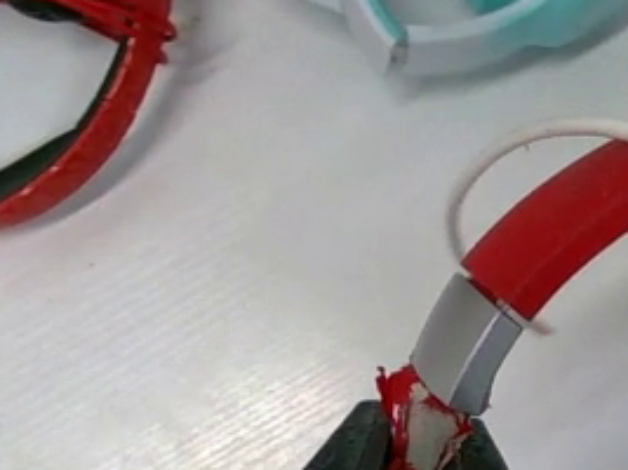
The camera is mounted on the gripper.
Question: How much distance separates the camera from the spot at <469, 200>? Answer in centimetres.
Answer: approximately 38.0 cm

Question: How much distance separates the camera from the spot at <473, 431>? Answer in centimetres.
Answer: approximately 12.2 cm

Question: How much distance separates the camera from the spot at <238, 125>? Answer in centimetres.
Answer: approximately 39.7 cm

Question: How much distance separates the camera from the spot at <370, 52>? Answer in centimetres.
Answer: approximately 34.8 cm

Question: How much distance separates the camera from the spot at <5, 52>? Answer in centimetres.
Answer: approximately 41.1 cm

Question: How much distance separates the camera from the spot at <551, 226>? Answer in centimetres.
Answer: approximately 12.1 cm

